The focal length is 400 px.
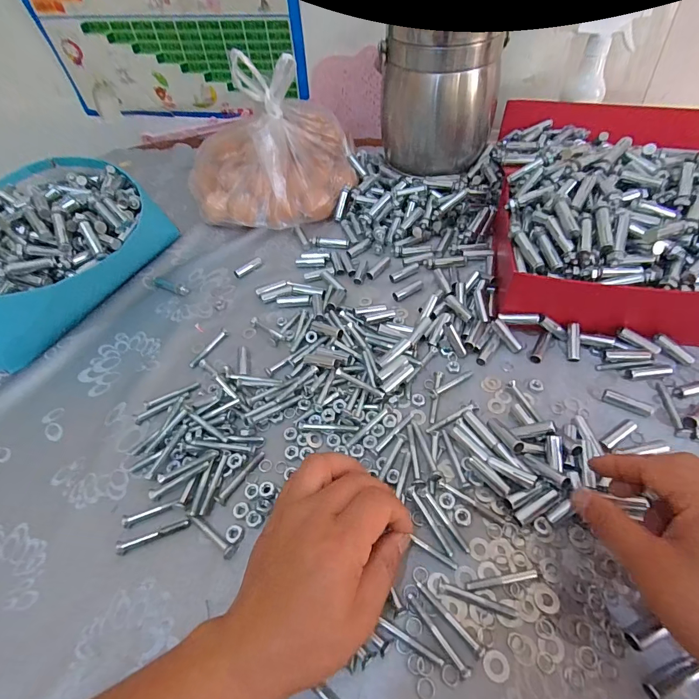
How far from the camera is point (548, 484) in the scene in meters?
0.32

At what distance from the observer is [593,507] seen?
266mm

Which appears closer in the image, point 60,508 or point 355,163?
point 60,508

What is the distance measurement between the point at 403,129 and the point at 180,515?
55.1 cm

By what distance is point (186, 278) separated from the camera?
527mm

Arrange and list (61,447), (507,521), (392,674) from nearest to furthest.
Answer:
(392,674)
(507,521)
(61,447)

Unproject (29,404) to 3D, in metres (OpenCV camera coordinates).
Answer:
(-0.336, 0.058, 0.417)

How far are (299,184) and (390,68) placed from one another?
19.0cm

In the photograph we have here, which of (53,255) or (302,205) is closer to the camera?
(53,255)

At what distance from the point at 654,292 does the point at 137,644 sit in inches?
20.05

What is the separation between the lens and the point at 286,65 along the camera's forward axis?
1.580ft

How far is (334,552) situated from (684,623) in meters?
0.18

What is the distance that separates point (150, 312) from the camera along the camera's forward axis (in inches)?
19.32

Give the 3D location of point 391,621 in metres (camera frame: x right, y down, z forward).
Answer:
(0.030, 0.191, 0.280)

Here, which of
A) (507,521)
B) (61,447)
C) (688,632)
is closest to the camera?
(688,632)

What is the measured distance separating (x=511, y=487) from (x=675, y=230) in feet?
0.93

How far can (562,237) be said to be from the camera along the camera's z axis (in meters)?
0.38

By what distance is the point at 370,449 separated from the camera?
0.36 metres

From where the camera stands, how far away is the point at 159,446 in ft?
1.19

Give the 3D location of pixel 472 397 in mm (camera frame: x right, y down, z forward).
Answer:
(119, 47, 386)

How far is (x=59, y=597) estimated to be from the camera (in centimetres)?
30.6

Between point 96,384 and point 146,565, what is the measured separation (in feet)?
0.69

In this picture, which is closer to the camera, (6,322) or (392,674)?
(392,674)
